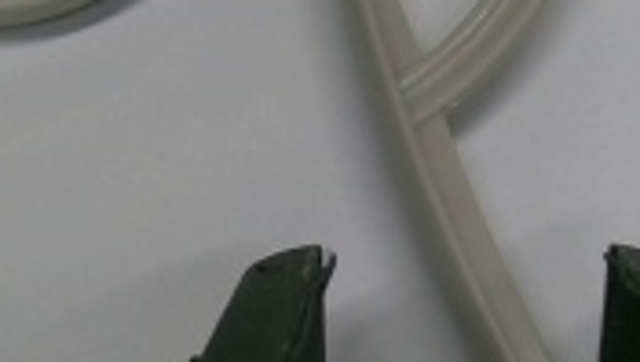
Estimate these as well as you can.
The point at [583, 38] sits 13.8 centimeters from the camera.
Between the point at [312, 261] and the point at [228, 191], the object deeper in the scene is the point at [228, 191].
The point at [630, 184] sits 12.4 centimeters from the camera.
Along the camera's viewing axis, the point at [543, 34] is 13.9 centimeters out.
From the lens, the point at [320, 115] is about 13.3 centimeters away.
